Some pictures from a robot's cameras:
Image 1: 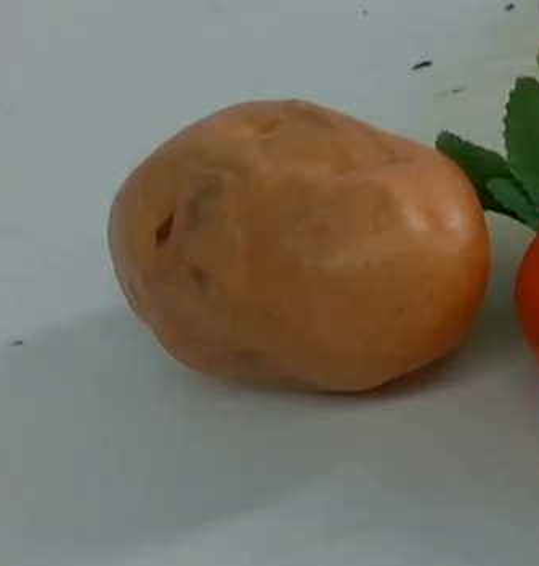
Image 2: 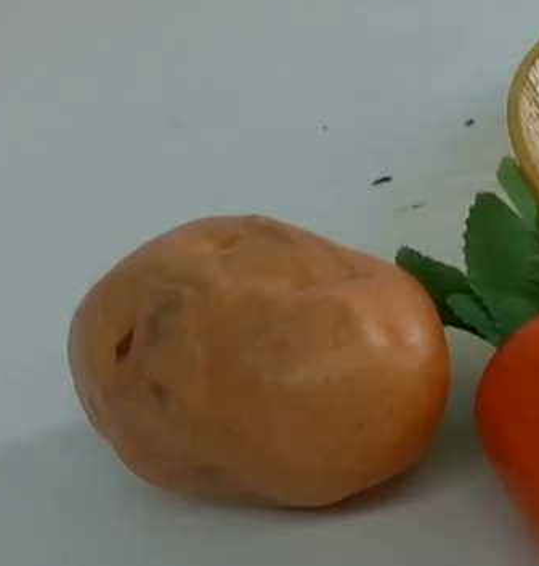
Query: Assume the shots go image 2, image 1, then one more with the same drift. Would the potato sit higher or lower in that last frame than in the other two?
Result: higher
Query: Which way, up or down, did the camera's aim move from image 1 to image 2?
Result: up
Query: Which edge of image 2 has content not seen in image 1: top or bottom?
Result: top
